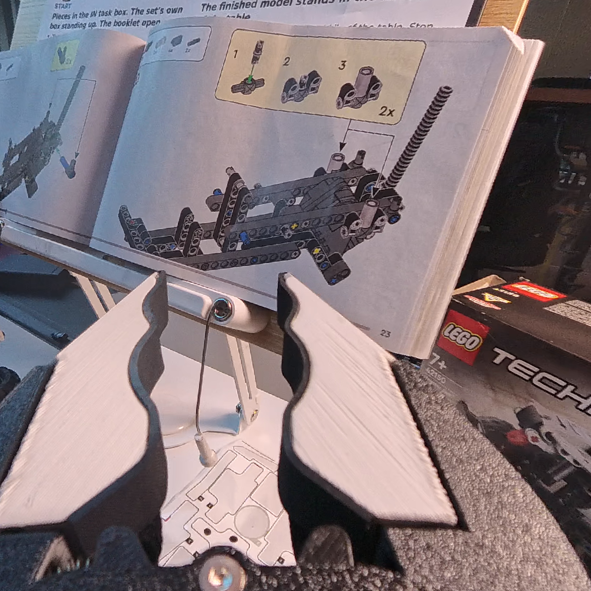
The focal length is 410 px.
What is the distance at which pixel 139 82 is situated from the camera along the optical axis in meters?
0.22

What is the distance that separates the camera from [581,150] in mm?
1513

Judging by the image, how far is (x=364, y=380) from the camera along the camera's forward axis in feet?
0.30

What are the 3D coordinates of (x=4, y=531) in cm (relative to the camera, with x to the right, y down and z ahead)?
(-4.4, 3.6, 5.2)

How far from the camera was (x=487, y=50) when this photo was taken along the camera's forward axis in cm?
17.2

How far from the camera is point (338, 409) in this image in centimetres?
8.3

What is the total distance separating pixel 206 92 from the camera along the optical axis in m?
0.20

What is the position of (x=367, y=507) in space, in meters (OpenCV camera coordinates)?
(0.010, 0.034, 0.065)

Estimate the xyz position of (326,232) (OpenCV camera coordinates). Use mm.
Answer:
(11, -26, 183)

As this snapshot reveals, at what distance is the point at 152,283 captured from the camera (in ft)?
0.39

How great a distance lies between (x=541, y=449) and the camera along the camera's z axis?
0.872 ft

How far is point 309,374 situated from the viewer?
3.64 inches
